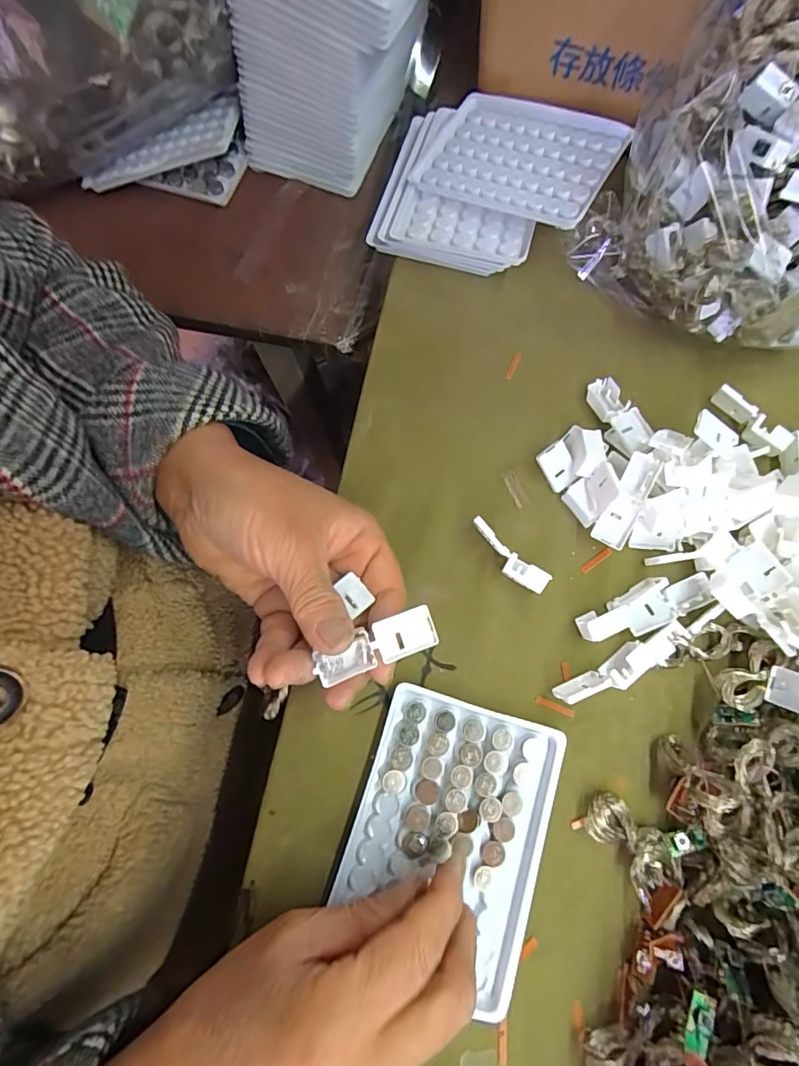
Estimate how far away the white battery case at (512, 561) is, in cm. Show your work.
Edges: (472, 522), (548, 585)
Real size: about 5.6 cm
Apparent size = sqrt((548 - 472)^2 + (585 - 522)^2) = 99 px
Focal length: about 490 px
Distance = focal length * real size / apparent size = 490 * 5.6 / 99 = 27.7 cm
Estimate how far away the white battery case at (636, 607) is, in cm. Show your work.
Edges: (582, 637), (707, 575)
Real size: about 7.9 cm
Apparent size = sqrt((707 - 582)^2 + (637 - 575)^2) = 140 px
Distance = focal length * real size / apparent size = 490 * 7.9 / 140 = 27.6 cm
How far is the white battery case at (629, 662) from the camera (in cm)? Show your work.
Edges: (565, 703), (685, 629)
Real size: about 7.7 cm
Apparent size = sqrt((685 - 565)^2 + (703 - 629)^2) = 141 px
Distance = focal length * real size / apparent size = 490 * 7.7 / 141 = 26.8 cm
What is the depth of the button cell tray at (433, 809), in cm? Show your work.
Edges: (563, 733), (473, 1019)
Real size: about 15.0 cm
Apparent size = sqrt((563 - 473)^2 + (1019 - 733)^2) = 300 px
Distance = focal length * real size / apparent size = 490 * 15.0 / 300 = 24.5 cm
